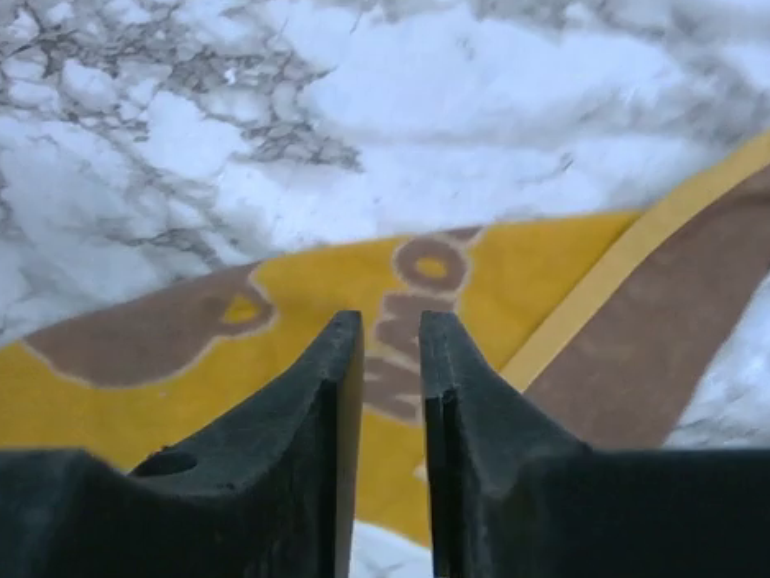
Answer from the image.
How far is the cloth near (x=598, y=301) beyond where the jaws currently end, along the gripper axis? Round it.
About 4 inches.
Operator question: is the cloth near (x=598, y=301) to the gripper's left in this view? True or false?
False.
